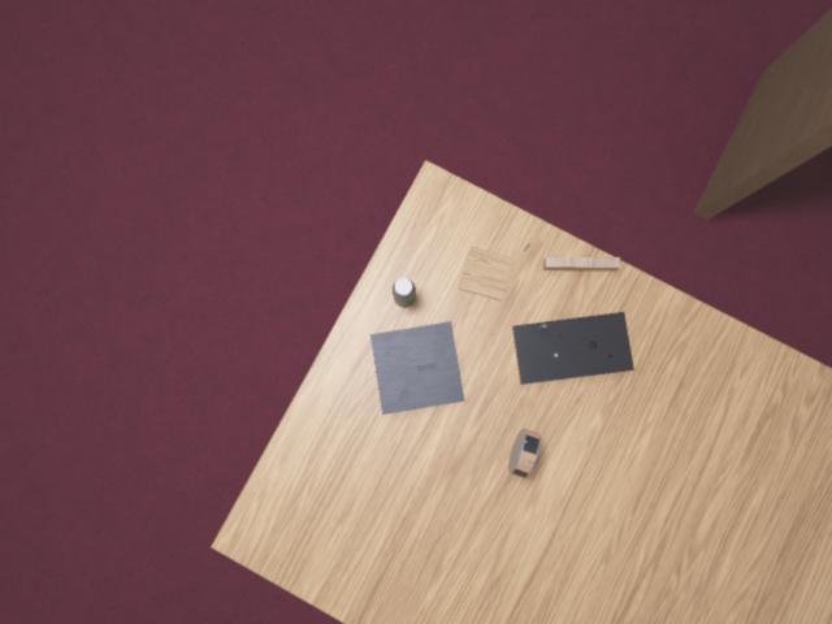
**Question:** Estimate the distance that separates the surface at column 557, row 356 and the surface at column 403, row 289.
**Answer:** about 32.7 centimetres

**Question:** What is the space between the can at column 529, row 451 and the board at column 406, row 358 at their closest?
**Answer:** about 11.5 centimetres

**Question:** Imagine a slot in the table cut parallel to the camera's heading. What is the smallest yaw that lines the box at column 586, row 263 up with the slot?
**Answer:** about 88°

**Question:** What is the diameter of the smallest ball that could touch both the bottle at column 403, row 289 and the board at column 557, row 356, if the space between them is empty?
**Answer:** about 19.3 centimetres

